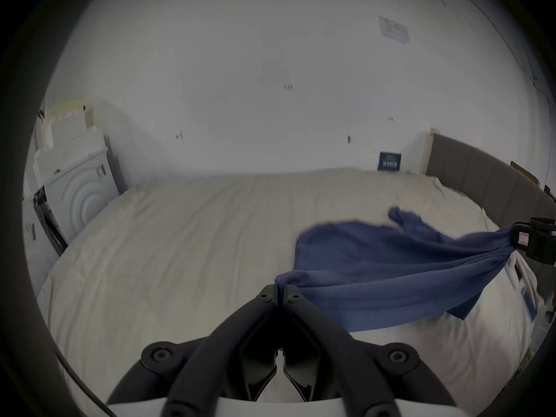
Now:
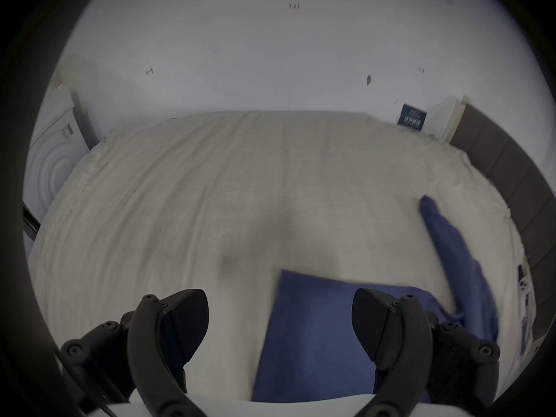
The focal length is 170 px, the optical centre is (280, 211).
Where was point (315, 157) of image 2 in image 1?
[310, 204]
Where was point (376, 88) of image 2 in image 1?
[355, 144]
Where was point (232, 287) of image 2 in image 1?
[266, 272]
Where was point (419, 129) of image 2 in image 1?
[397, 169]
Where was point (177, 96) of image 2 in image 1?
[203, 160]
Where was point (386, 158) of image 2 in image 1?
[361, 198]
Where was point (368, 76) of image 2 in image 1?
[348, 136]
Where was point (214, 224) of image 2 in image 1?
[252, 243]
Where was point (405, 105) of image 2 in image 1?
[382, 153]
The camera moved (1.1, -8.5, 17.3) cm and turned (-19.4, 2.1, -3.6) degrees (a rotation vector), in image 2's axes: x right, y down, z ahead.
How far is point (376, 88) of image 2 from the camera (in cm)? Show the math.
In image 1: (355, 144)
Lens distortion: too large to triangulate
Depth ≈ 53.3 cm
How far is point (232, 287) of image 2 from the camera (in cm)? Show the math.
In image 1: (266, 272)
Lens distortion: too large to triangulate
Depth ≈ 18.2 cm
